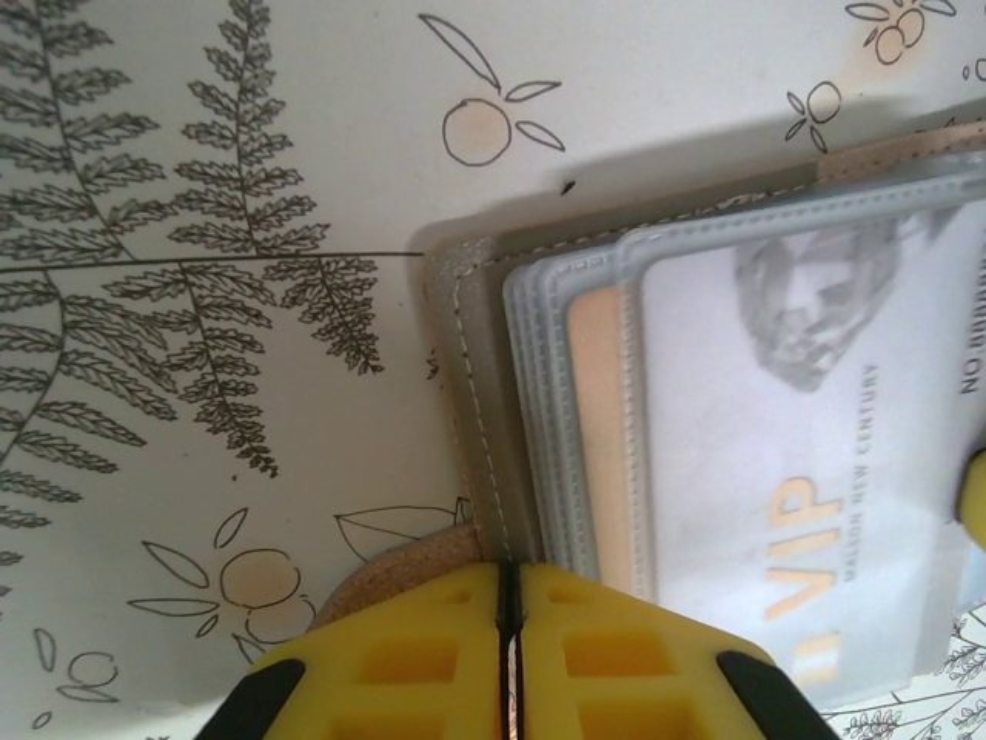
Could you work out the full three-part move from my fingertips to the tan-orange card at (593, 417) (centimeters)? 1.1 centimetres right, 3.2 centimetres up and 0.2 centimetres back in the hand's frame.
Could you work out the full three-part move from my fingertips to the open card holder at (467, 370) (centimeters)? 0.6 centimetres left, 3.7 centimetres up and 0.3 centimetres forward in the hand's frame.
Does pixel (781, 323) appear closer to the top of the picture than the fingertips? Yes.
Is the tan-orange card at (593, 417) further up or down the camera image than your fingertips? In the camera image, the tan-orange card at (593, 417) appears further up.
